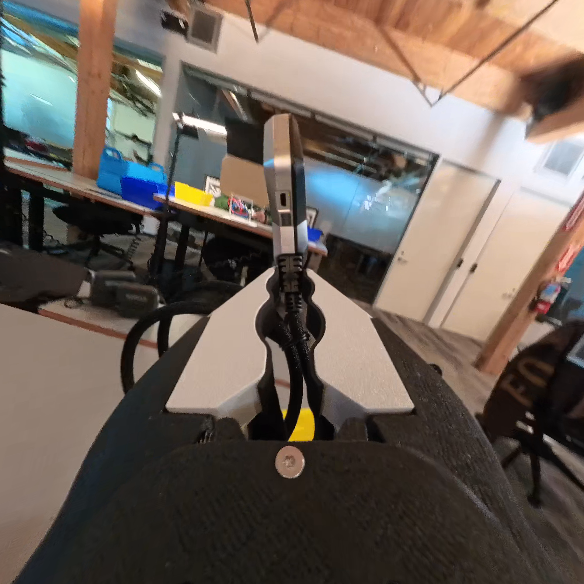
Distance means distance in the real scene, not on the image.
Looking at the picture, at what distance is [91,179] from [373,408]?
3.05 meters

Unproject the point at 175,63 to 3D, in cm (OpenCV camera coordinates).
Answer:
(-152.9, -300.3, 321.9)

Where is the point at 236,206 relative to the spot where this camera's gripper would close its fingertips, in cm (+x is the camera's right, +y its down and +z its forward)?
(-46.5, -69.6, 189.0)

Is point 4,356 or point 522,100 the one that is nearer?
point 4,356

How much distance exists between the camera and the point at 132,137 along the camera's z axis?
3.66 metres

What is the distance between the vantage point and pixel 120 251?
2.56m

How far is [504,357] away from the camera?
2.83 meters

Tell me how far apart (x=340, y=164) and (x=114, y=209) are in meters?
3.00

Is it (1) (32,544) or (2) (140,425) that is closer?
(2) (140,425)

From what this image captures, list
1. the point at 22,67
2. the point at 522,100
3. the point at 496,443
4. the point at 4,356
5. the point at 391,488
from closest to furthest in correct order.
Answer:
the point at 391,488 → the point at 4,356 → the point at 496,443 → the point at 522,100 → the point at 22,67

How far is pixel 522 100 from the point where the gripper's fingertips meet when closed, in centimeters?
483.9

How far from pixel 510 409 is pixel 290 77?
13.570ft

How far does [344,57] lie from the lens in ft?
10.29

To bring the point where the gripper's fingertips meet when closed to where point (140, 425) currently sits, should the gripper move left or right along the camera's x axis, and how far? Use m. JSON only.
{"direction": "left", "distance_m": 0.037}

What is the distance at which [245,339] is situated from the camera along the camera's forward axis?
0.09 metres

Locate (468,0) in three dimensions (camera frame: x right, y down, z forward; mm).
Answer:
(1437, -2373, 1994)

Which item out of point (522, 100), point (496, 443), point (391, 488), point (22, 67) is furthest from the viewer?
point (22, 67)

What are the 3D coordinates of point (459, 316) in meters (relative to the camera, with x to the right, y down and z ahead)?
(2.849, 0.411, 4.169)

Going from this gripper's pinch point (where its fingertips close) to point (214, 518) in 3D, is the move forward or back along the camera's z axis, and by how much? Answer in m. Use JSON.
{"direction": "back", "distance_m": 0.110}

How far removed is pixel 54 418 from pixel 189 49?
4477mm

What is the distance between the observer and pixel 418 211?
145.78 inches

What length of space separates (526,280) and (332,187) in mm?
2632

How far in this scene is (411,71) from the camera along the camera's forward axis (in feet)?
10.12

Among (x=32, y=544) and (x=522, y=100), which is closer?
(x=32, y=544)

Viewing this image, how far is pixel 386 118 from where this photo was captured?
10.915 ft

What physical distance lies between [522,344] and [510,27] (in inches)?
144.10

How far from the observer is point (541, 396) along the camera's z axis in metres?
1.30
